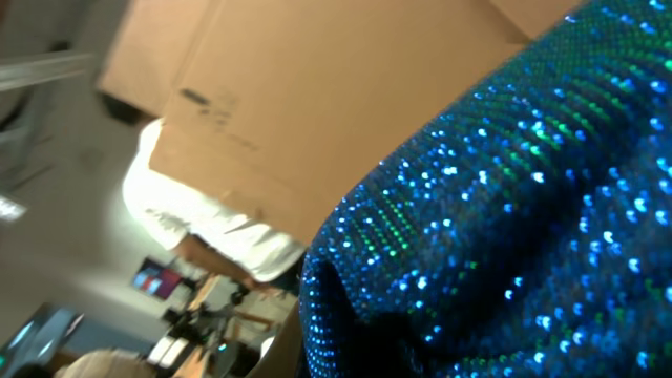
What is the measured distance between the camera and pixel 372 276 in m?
0.072

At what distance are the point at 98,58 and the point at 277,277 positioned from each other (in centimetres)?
299.3

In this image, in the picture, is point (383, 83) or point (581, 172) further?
point (383, 83)

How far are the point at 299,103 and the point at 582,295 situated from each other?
0.848 metres

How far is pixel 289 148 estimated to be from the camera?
36.38 inches

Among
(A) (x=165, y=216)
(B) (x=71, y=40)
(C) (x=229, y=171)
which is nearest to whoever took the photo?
(C) (x=229, y=171)

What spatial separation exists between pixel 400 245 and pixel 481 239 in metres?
0.016

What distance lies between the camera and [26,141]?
320.6 centimetres

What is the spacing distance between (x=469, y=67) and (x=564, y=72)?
2.807 ft

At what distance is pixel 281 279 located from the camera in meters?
1.154

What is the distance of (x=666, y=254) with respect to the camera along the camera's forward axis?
6.1 centimetres

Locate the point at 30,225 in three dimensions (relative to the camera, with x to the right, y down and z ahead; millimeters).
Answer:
(-3047, 379, 3402)

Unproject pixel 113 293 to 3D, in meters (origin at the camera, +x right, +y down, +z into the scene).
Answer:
(-2.387, 1.154, 3.680)

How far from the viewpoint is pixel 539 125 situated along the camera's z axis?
6.6cm

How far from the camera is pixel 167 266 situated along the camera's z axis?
239.2 cm

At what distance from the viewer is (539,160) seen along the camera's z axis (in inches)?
2.56

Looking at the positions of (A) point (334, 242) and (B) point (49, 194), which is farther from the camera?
(B) point (49, 194)
